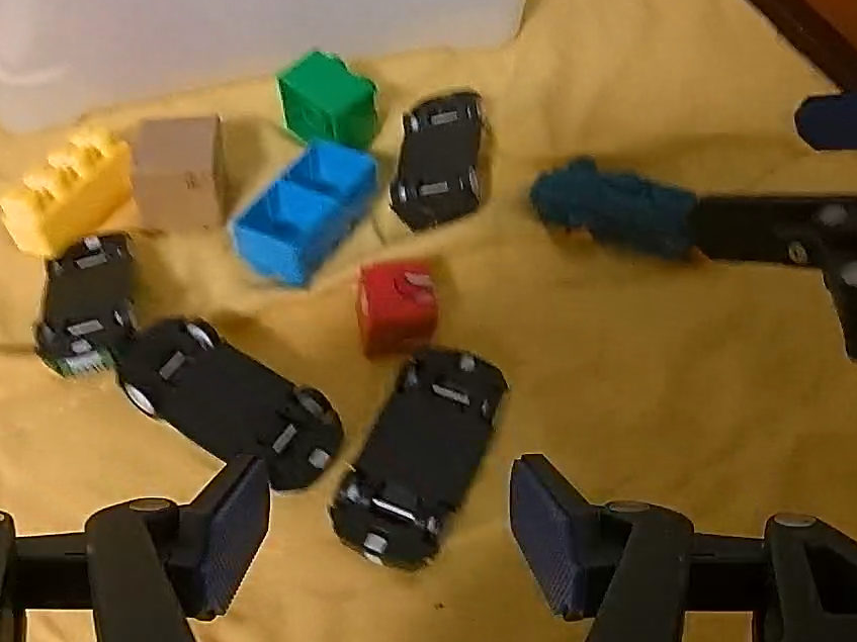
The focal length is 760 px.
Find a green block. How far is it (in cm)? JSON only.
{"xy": [329, 100], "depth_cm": 25.9}
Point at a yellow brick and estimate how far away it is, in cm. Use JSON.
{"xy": [60, 205], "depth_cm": 23.6}
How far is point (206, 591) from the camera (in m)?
0.096
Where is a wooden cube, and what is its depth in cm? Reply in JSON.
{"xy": [177, 173], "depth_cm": 23.9}
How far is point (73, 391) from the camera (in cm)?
21.3
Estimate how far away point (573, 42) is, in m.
0.331
